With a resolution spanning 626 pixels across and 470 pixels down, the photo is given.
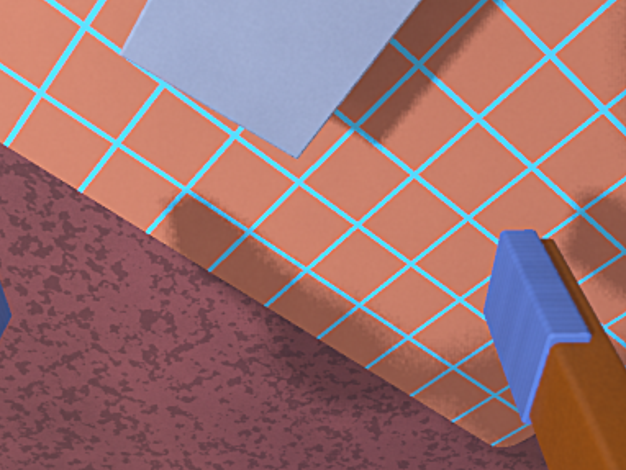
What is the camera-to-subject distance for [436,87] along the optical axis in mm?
171

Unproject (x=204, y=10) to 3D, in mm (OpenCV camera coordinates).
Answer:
(-21, -42, 120)

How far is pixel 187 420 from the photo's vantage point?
0.26 meters

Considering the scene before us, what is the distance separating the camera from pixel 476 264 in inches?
8.18

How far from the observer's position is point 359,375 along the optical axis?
0.24 m

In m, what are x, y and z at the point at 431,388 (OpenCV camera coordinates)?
(0.044, 0.058, 0.244)

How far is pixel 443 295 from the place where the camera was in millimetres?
216

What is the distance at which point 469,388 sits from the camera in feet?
0.80

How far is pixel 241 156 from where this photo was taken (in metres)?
0.18

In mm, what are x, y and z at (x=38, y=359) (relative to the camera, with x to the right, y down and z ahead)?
(-101, 46, 233)

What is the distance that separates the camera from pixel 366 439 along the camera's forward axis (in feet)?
0.87

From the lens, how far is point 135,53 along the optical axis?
0.12 metres
